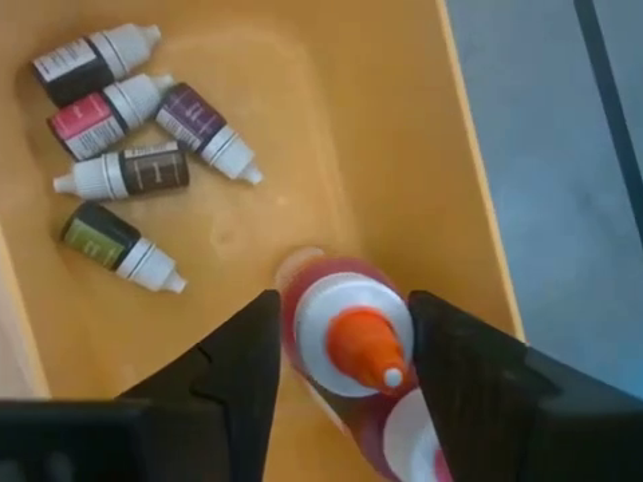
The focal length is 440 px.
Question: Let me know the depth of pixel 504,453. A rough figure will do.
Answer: 0.07 m, roughly.

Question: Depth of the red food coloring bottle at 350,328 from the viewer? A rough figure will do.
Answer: Estimated at 0.09 m.

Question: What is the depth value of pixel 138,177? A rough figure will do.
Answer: About 0.16 m.

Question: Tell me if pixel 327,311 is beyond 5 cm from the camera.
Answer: yes

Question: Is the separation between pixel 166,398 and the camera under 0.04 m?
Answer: no

